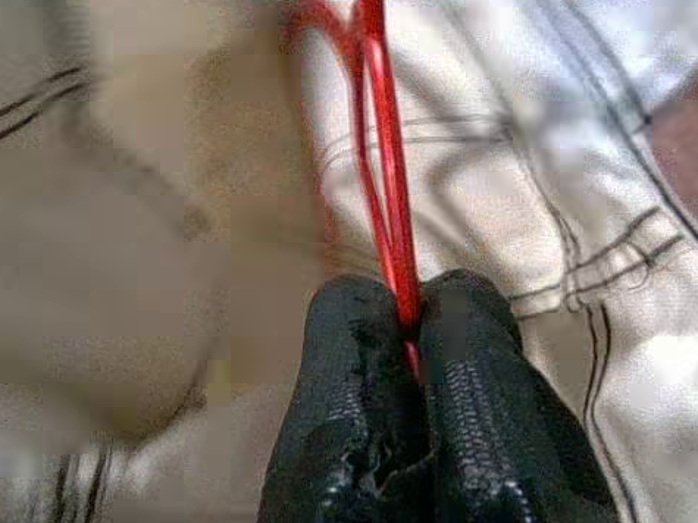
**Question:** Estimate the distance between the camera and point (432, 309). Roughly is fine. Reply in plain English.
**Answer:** The image puts point (432, 309) at a depth of 83 mm.

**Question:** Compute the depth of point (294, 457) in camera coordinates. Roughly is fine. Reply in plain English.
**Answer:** Point (294, 457) sits 62 mm from the camera.

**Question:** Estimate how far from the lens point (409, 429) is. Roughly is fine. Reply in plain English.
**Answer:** Point (409, 429) sits 64 mm from the camera.

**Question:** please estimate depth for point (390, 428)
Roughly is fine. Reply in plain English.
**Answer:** Point (390, 428) is at a depth of 63 mm.

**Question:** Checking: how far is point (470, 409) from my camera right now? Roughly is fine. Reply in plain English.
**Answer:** Along the camera's viewing axis, point (470, 409) is 62 mm out.

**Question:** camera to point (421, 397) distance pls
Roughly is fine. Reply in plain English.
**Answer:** The estimated depth of point (421, 397) from the camera is 69 mm.

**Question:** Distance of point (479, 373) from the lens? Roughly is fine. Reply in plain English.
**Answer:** Along the camera's viewing axis, point (479, 373) is 65 mm out.

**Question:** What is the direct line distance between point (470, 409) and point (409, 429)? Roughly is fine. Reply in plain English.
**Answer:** In the real scene, point (470, 409) and point (409, 429) are separated by 7 mm, point to point.

